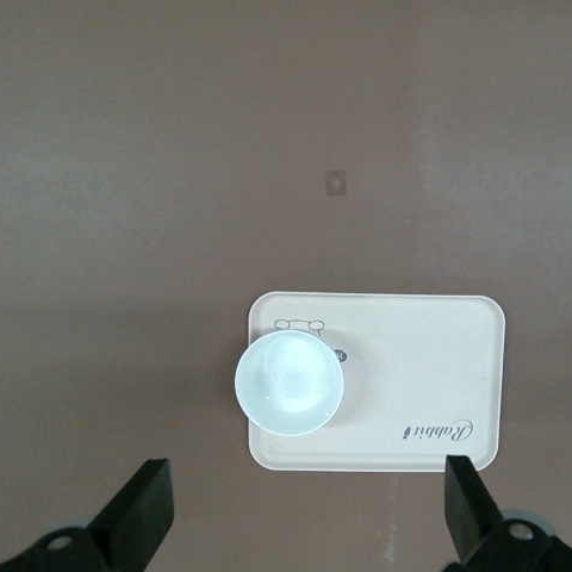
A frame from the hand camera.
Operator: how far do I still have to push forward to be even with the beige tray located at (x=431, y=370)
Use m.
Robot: 0.396
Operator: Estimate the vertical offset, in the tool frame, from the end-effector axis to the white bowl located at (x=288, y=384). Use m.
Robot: down by 0.082
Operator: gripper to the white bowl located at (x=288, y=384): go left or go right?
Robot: left
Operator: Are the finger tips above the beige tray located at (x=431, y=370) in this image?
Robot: no
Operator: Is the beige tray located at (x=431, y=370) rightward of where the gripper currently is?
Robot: yes
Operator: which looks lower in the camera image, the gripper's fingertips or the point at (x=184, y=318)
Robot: the gripper's fingertips
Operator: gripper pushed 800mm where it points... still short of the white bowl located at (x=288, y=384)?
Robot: no
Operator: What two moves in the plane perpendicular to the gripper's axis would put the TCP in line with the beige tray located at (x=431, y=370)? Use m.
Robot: right by 0.122 and down by 0.069
